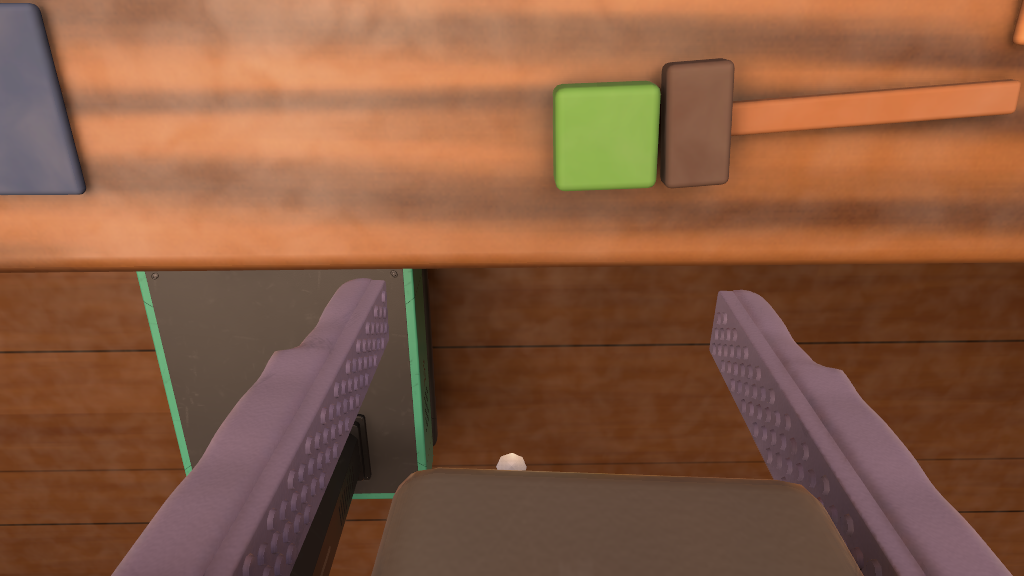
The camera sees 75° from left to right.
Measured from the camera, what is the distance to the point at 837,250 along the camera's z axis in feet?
1.326

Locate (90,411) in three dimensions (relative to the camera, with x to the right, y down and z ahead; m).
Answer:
(-0.837, 0.245, 1.334)

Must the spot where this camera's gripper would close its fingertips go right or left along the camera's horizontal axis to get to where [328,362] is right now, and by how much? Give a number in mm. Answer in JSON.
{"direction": "left", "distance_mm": 44}

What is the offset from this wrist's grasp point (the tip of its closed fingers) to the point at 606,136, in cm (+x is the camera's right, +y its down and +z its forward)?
(4.0, -8.6, 18.3)

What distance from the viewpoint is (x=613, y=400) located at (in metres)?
1.339

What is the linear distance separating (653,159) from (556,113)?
5.7 cm

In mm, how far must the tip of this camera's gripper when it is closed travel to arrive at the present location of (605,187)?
208

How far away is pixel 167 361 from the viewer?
1016 millimetres

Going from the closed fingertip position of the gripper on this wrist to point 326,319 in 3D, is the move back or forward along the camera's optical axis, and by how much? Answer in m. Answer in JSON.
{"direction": "back", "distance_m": 0.024}

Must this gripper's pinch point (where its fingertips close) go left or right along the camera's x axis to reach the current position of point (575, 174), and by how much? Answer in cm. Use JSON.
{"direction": "right", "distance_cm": 2.4}

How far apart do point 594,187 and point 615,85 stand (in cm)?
5.3

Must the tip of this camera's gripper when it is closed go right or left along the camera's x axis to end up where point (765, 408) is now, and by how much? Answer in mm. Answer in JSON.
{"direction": "right", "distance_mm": 39}

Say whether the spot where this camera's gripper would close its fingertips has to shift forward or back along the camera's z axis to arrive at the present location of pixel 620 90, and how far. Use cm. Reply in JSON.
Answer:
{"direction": "forward", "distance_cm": 17.5}

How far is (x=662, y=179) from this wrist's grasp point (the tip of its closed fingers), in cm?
22.5

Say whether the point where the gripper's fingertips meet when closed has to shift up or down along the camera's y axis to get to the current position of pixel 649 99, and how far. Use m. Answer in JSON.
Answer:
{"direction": "up", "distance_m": 0.103}

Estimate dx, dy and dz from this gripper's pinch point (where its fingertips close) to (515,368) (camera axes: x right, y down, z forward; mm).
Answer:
(-3, 150, 1139)

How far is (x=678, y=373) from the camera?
1316 millimetres

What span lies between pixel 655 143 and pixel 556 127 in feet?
0.174

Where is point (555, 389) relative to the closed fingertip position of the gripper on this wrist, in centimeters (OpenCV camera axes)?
(7.6, 19.4, 115.9)

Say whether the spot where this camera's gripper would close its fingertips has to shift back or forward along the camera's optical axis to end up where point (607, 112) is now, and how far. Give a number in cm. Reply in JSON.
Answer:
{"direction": "forward", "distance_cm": 17.8}
